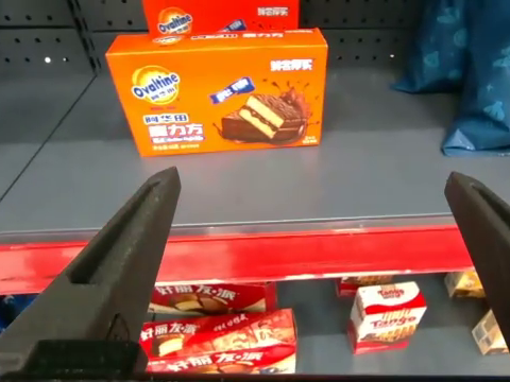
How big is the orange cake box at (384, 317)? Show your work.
Actual span ≈ 12.2 cm
Edges: (349, 321), (423, 313)
Span in pixels = √((423 - 349)² + (321 - 313)²) = 74 px
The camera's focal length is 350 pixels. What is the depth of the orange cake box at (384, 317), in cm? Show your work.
Distance = focal length · actual span / span in pixels = 350 · 12.2 / 74 = 57.7 cm
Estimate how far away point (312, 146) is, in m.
0.353
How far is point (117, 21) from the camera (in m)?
0.438
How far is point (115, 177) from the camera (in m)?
0.311
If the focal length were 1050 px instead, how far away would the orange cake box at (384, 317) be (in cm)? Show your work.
Distance = focal length · actual span / span in pixels = 1050 · 12.2 / 74 = 173.1 cm
